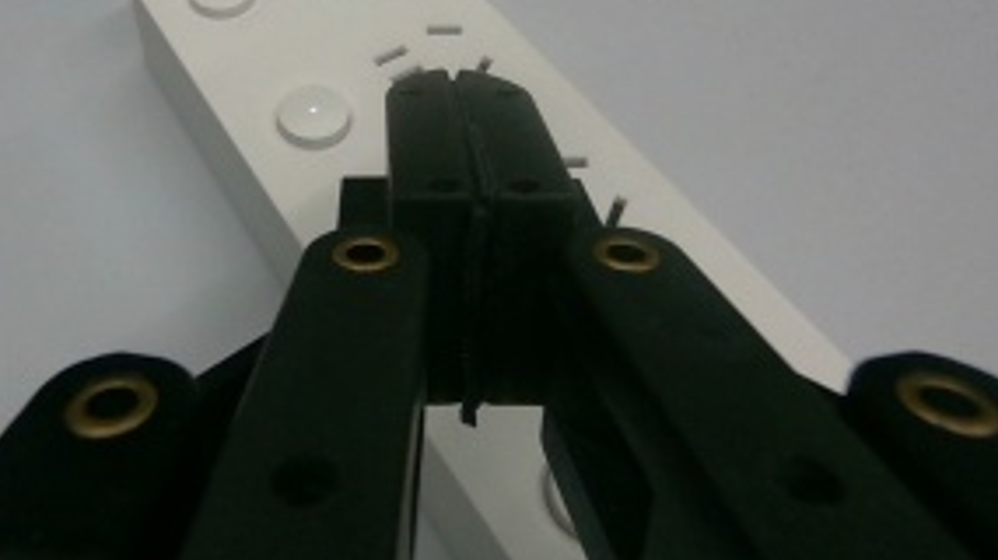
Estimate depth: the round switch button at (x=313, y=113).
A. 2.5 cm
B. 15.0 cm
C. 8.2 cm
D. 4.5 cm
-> B
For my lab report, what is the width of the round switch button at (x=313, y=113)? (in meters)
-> 0.014 m
